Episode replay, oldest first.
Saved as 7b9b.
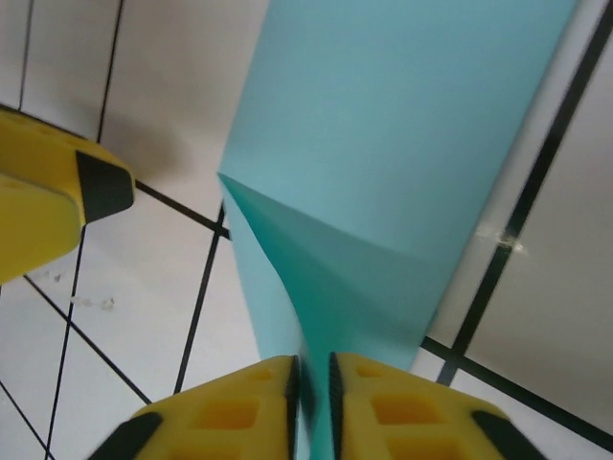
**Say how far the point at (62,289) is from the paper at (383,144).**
The actual distance between the point at (62,289) and the paper at (383,144) is close to 21.9 cm.

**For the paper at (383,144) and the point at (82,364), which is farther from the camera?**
Out of the paper at (383,144) and the point at (82,364), the one further from the camera is the point at (82,364).

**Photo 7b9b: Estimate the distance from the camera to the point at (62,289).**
The point at (62,289) is at a depth of 23.2 cm.

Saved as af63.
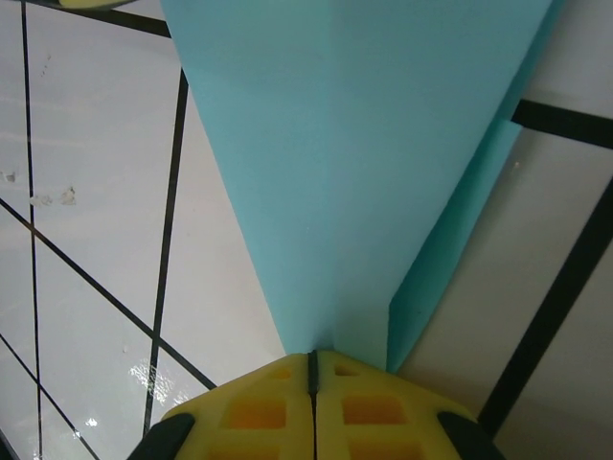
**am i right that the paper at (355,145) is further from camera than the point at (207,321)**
No

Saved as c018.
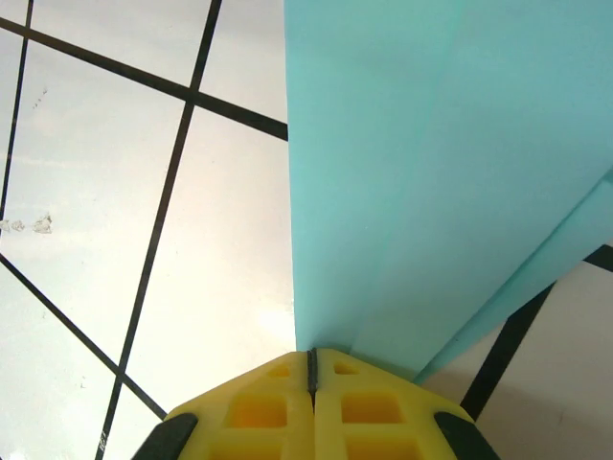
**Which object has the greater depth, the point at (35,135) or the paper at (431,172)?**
Of the point at (35,135) and the paper at (431,172), the more distant from the viewpoint is the point at (35,135).

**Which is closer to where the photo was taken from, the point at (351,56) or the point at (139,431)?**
Comparing how far the point at (351,56) and the point at (139,431) are from the camera, the nearer is the point at (351,56).

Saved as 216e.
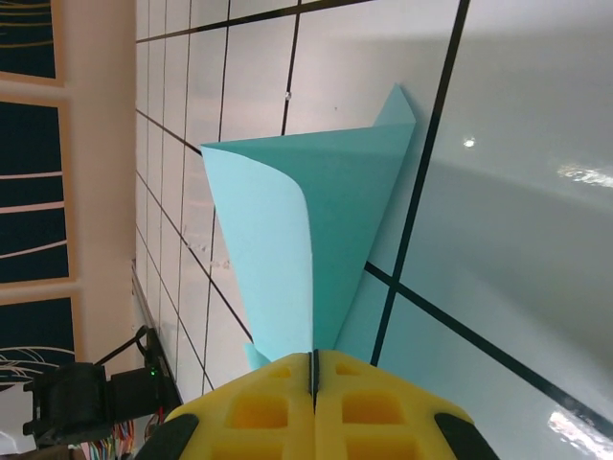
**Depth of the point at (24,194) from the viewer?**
The point at (24,194) is at a depth of 61.8 cm.

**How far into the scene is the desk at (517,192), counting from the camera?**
The distance from the camera to the desk at (517,192) comes out to 10.0 cm.

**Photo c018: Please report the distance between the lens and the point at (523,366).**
The distance from the camera to the point at (523,366) comes out to 7.3 cm.

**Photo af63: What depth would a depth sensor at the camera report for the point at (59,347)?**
The range from the camera to the point at (59,347) is 19.1 cm.

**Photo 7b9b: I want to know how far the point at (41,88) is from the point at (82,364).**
Straight-line distance, the point at (41,88) to the point at (82,364): 17.2 cm.

